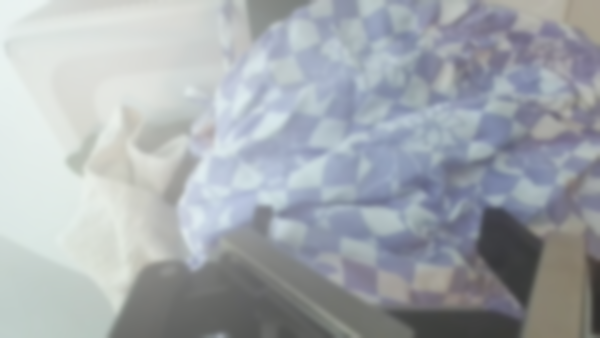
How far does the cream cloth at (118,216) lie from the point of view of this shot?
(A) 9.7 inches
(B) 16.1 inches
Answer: A
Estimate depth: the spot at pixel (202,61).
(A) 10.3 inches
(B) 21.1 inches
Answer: A
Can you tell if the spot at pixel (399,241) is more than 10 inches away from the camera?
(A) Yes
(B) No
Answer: B
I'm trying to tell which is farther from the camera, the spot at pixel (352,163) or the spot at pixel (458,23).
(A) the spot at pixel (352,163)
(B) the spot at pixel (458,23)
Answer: B
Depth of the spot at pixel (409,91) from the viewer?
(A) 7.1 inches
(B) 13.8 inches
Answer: A
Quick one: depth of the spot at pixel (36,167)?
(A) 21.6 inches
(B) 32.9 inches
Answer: A
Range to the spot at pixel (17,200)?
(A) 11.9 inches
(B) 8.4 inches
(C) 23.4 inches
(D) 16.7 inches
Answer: C
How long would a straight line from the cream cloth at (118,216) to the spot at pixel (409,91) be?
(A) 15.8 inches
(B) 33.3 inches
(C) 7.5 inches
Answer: C
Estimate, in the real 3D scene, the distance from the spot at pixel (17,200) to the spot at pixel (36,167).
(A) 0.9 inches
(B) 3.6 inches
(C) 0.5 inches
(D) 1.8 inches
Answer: B
